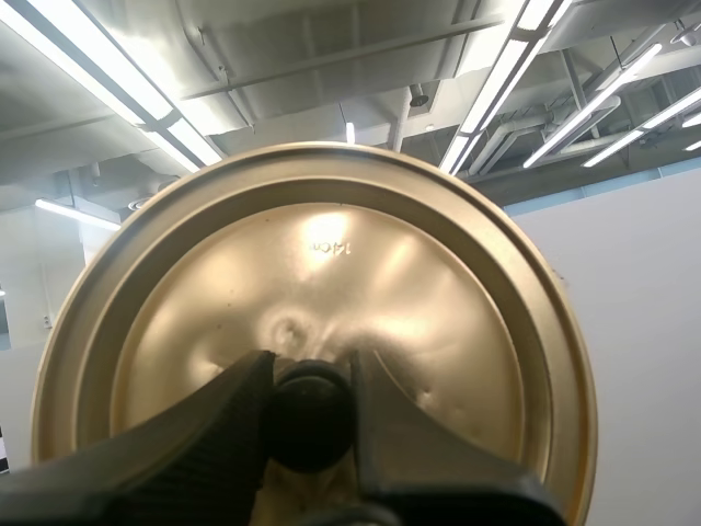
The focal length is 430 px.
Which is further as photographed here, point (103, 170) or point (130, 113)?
point (103, 170)

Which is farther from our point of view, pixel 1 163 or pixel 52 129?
pixel 1 163

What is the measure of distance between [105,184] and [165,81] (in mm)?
1723

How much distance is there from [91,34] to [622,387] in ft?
6.17

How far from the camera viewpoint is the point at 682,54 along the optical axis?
3653mm

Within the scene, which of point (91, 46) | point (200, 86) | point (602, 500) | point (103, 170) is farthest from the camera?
point (103, 170)

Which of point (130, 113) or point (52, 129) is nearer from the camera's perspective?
point (130, 113)

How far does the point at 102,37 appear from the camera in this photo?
5.050ft

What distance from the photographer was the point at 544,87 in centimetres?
401.2

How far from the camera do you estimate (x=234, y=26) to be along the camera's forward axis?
1.86 metres

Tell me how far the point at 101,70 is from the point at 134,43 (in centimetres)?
25.0

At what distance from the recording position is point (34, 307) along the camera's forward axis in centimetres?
361.5

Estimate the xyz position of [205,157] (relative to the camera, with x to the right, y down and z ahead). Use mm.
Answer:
(-975, -667, 2707)

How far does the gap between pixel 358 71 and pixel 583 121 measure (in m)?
2.70

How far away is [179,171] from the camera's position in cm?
344.1

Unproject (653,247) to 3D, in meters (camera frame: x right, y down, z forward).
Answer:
(0.404, -0.020, 0.578)

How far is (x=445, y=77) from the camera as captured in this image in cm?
270.7

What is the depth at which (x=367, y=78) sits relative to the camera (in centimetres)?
250.2

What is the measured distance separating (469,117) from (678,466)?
296.0 cm

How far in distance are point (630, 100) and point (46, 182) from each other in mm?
5703

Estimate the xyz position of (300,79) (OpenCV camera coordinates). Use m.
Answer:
(-0.321, -1.015, 2.360)

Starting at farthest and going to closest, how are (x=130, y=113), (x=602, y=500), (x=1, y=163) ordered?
(x=1, y=163)
(x=130, y=113)
(x=602, y=500)

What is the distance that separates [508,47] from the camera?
2.22 m
